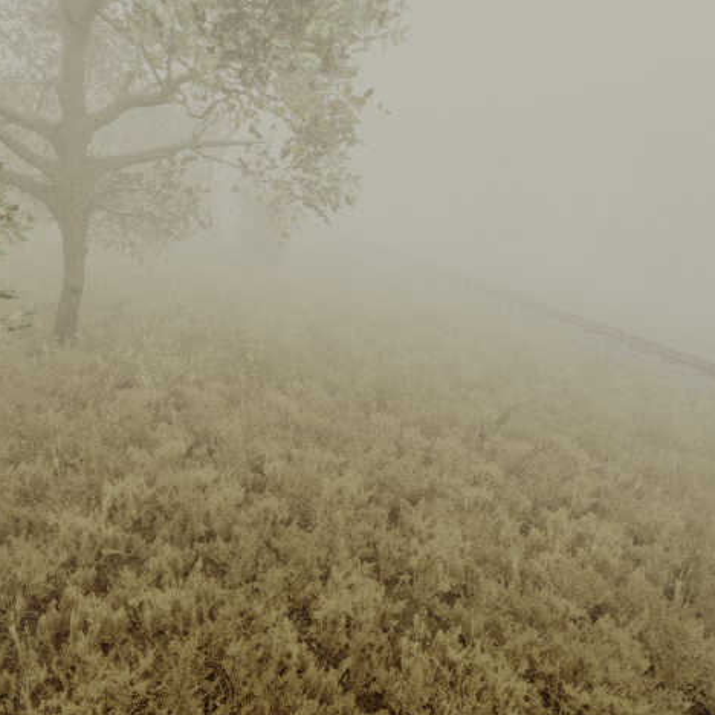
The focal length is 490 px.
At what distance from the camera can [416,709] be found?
3.98 m

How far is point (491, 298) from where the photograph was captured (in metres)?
26.0

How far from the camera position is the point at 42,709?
3265 millimetres

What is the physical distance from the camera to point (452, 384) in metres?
11.2

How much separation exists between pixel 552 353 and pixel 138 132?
1592 centimetres

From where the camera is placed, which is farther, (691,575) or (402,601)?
(691,575)

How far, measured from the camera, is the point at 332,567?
4.90m

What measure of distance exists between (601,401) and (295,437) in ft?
28.2

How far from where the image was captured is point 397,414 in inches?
369

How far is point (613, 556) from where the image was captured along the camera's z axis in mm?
6541

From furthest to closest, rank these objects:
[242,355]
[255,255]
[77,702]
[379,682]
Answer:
1. [255,255]
2. [242,355]
3. [379,682]
4. [77,702]

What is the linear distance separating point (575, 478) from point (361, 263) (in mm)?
22766

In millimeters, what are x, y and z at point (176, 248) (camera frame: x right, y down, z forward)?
(-8218, -4927, 21362)

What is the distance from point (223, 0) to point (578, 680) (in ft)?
25.4

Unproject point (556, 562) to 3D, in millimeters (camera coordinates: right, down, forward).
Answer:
(2346, 2450, 6101)

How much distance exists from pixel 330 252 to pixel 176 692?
31.8 meters

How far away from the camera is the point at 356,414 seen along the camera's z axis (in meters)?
8.43

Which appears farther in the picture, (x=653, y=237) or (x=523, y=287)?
(x=653, y=237)

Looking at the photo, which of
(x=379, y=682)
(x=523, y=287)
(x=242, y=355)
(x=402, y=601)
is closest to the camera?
(x=379, y=682)

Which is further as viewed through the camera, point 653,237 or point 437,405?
point 653,237

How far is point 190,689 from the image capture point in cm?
347

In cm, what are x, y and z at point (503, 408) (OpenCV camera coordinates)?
(309, 110, 1088)
